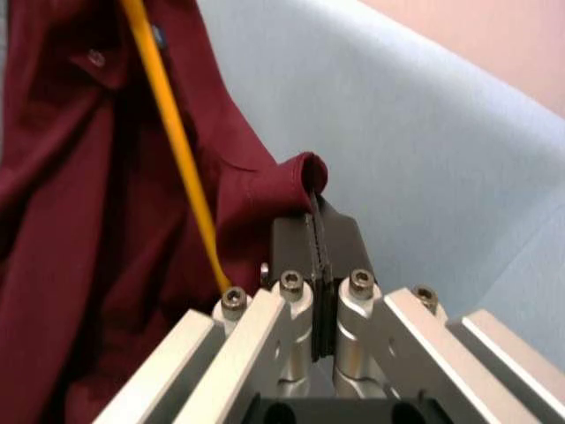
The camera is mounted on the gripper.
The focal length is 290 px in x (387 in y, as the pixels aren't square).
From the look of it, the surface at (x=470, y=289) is 19 inches from the camera.
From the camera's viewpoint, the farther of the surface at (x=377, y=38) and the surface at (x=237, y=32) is the surface at (x=237, y=32).
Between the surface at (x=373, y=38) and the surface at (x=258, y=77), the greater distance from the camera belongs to the surface at (x=258, y=77).
